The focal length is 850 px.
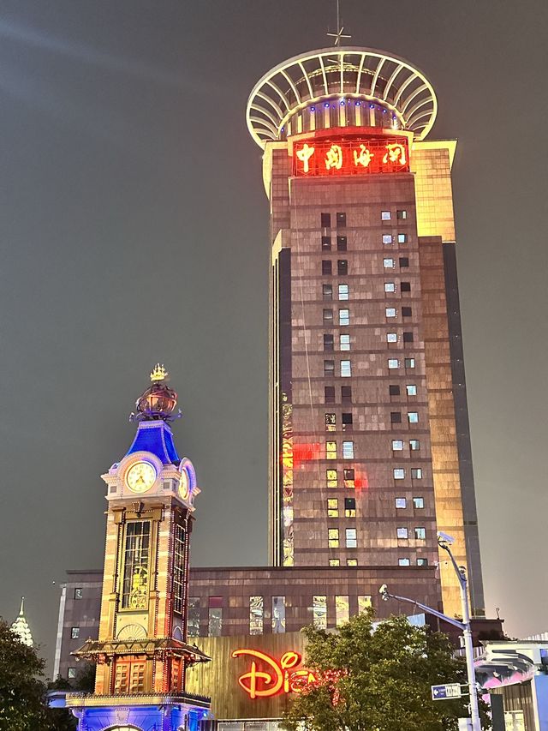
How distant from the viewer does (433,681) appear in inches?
2296

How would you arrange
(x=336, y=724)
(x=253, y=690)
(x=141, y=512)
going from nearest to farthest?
(x=336, y=724), (x=141, y=512), (x=253, y=690)

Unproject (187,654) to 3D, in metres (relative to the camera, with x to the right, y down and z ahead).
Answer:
(-6.59, 22.09, 64.69)

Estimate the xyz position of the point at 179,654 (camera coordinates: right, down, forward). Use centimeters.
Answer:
(-712, 2172, 6362)

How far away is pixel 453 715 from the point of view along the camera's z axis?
57906 millimetres

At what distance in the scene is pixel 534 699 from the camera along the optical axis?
221 feet

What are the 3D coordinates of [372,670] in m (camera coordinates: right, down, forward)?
(6.32, 19.66, 54.50)

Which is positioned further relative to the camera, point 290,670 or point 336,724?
point 290,670

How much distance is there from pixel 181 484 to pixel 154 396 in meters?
8.62

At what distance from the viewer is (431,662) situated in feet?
193

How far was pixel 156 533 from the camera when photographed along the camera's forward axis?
65625 mm

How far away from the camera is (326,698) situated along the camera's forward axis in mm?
56188

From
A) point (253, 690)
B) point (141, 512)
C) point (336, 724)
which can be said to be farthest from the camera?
point (253, 690)

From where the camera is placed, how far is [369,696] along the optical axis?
53969 millimetres

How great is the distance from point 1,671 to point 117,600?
10.4 metres

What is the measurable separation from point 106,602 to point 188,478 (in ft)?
38.7

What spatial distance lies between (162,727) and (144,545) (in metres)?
13.2

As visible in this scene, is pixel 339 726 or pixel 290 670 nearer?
pixel 339 726

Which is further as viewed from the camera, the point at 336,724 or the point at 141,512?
the point at 141,512

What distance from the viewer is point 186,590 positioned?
221ft

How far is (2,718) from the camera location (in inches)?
2221

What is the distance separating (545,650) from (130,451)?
37.3 m

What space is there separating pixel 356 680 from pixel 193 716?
16.8 metres
